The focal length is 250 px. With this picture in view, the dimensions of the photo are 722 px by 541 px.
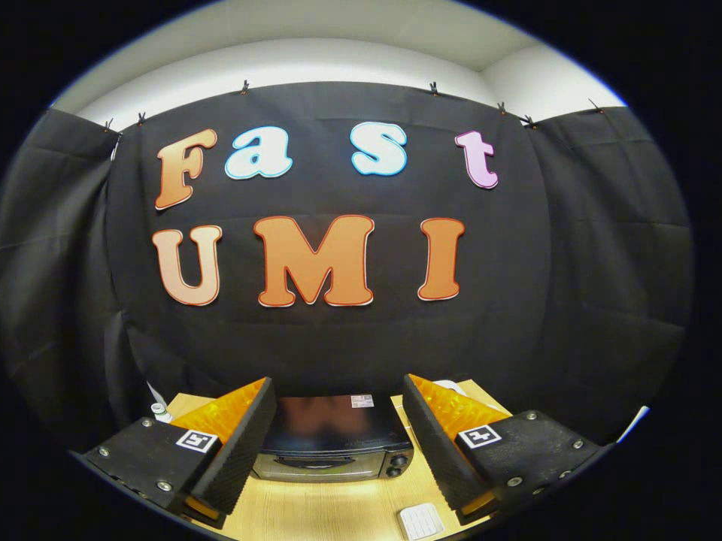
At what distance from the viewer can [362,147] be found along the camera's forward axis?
72.5cm

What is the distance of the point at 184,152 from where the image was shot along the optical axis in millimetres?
626

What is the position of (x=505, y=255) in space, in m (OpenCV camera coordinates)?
(0.570, -0.074, 0.846)

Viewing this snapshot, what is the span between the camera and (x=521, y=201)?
84.6 cm

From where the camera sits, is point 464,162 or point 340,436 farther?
point 464,162

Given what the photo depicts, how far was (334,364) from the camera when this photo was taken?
75.8 cm

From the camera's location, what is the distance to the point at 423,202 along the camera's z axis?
0.775 metres

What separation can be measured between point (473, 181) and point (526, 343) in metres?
0.825

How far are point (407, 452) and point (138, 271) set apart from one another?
1.031 metres

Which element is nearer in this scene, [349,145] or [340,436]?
[340,436]

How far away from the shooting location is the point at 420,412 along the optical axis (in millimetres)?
103

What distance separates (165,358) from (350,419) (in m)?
0.783

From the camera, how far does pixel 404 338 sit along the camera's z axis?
2.601 feet

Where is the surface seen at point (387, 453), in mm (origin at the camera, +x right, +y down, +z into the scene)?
(58, 356, 306)

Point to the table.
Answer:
(328, 512)

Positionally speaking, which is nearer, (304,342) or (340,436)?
(340,436)

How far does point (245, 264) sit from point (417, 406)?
707 mm

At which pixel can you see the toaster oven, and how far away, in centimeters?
[331, 442], 33.4 centimeters

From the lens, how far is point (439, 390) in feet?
0.387
